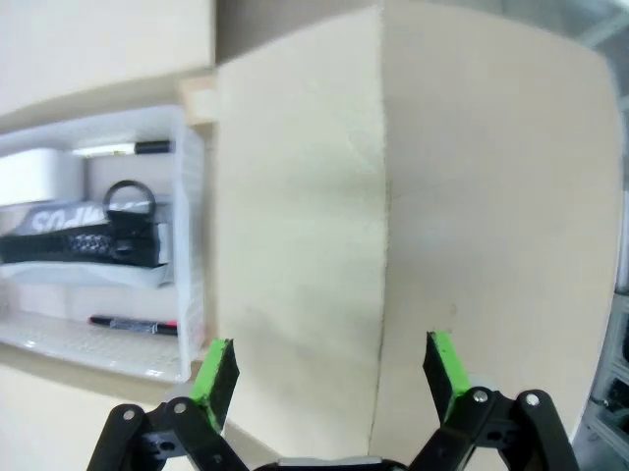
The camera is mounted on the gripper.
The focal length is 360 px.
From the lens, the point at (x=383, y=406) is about 333mm away.
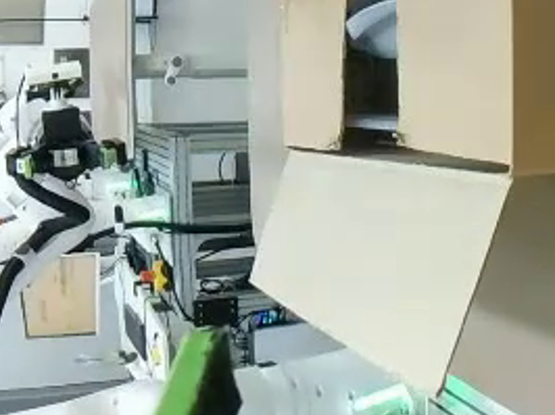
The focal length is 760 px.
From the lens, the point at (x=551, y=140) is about 392mm away.
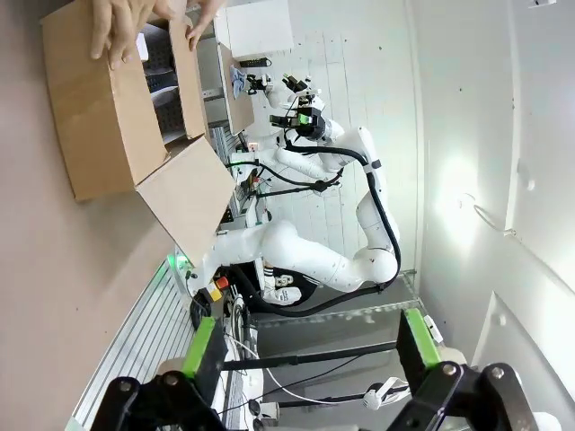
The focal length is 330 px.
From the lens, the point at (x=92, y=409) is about 458mm away.
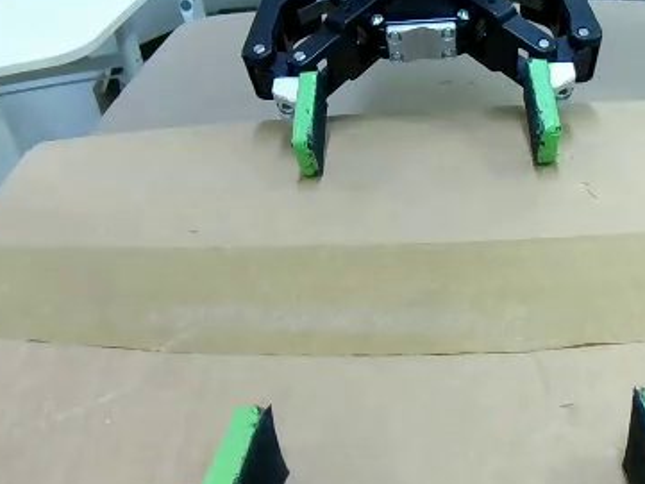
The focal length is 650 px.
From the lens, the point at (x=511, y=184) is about 235mm away.
